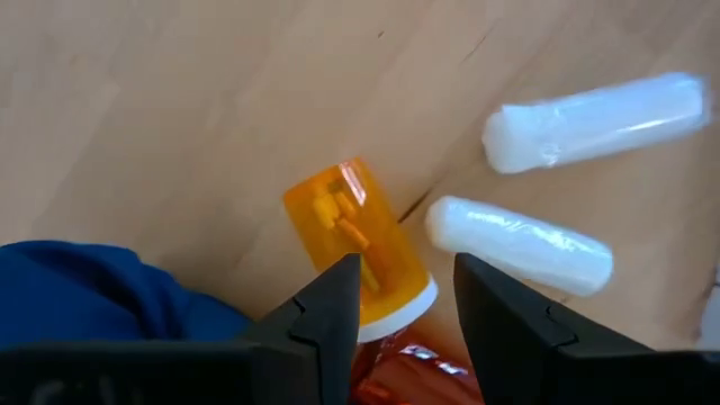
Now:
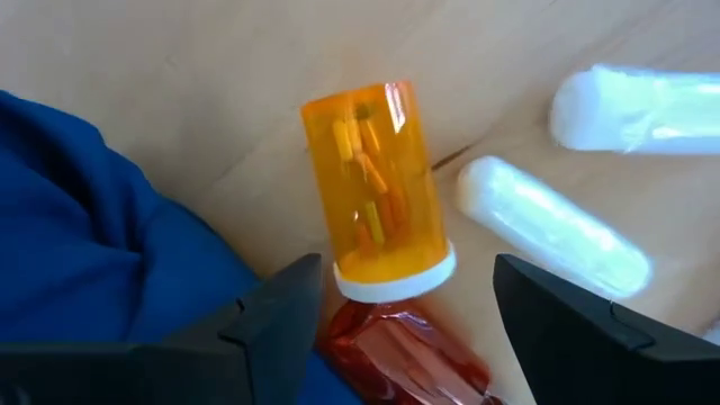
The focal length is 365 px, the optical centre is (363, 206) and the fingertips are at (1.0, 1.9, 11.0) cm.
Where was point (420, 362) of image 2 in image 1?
[441, 392]
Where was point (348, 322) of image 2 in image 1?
[365, 364]
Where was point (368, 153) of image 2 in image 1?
[346, 218]
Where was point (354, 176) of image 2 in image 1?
[339, 240]
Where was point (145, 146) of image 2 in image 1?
[174, 253]
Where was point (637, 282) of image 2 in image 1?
[604, 273]
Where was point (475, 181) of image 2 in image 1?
[437, 220]
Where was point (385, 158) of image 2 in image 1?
[360, 219]
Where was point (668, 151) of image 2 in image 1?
[586, 156]
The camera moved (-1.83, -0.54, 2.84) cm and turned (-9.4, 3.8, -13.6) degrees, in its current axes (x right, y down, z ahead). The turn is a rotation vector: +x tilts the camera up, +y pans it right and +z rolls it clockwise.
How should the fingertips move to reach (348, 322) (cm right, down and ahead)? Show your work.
Same point in image 1: (365, 364)
Lens distortion: small
Without the rotation = (365, 364) rotated by (9.4, -3.8, 13.6) degrees = (313, 292)
Parallax in x = 313 − 348 = -35 px
Pixels from centre = 313 − 363 = -50 px
Depth = (focal length × move right − pixels from centre × move ahead) ÷ parallax = (365 × (-1.83) − (-50) × 2.84) ÷ (-35) = (-667.95 − (-142)) ÷ (-35) = -525.95 ÷ (-35) = 15.0 cm
Right of the camera = (x − centre x) × depth ÷ focal length = (348 − 363) × 15.0 ÷ 365 = -0.6 cm
Down from the camera = (y − centre y) × depth ÷ focal length = (322 − 206) × 15.0 ÷ 365 = 4.8 cm
From the fingertips = (right, down, depth) − fingertips = (-0.6, 4.8, 15.0) − (1.0, 1.9, 11.0) = (-1.6, 2.9, 4.0) cm
Between the fingers? no
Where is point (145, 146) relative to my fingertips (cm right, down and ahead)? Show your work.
Same point in image 1: (174, 253)
Lens distortion: small
Without the rotation = (174, 253) rotated by (9.4, -3.8, 13.6) degrees = (143, 144)
Parallax in x = 143 − 145 = -2 px, too small to triangulate
Estimated depth ≈ 14.2 cm
Right of the camera = (x − centre x) × depth ÷ focal length = (145 − 363) × 14.2 ÷ 365 = -8.5 cm
Down from the camera = (y − centre y) × depth ÷ focal length = (146 − 206) × 14.2 ÷ 365 = -2.3 cm
From the fingertips = (right, down, depth) − fingertips = (-8.5, -2.3, 14.2) − (1.0, 1.9, 11.0) = (-9.5, -4.2, 3.2) cm
Between the fingers? no
